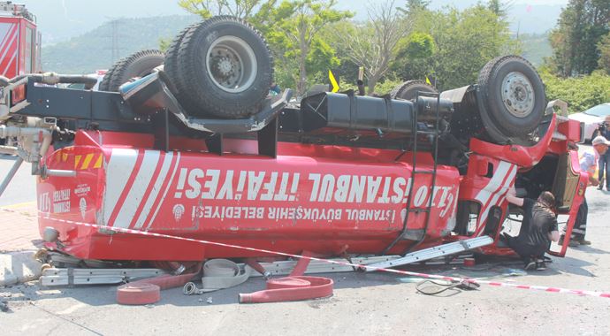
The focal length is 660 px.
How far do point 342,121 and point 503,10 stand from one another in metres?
67.6

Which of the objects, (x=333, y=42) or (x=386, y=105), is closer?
(x=386, y=105)

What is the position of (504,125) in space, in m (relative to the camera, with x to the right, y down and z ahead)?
(2.04, -0.44, 6.77)

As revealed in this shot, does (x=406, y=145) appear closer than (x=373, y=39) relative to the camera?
Yes

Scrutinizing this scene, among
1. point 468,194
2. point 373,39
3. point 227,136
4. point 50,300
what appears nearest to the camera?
point 50,300

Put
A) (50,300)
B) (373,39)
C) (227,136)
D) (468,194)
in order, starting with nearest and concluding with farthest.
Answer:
(50,300)
(227,136)
(468,194)
(373,39)

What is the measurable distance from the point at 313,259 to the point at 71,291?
2.06 metres

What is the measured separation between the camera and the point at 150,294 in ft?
15.9

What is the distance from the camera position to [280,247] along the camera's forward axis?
595 centimetres

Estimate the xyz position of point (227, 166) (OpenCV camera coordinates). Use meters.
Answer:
(-0.63, -0.01, 5.42)

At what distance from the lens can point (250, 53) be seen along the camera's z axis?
5.57 m

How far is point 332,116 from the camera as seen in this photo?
591 centimetres

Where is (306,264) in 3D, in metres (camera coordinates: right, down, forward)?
(0.01, 0.86, 5.89)

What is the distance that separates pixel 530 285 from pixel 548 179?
2259mm

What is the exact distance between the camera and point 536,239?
6812 millimetres

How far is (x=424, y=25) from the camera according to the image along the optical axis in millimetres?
45281

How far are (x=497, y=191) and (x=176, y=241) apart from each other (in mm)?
3495

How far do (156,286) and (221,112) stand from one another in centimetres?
146

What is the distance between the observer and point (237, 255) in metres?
5.80

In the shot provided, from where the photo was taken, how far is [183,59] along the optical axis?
515 cm

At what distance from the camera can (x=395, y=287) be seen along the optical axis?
5773mm

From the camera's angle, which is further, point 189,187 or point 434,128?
point 434,128

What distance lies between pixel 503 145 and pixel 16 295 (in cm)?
480
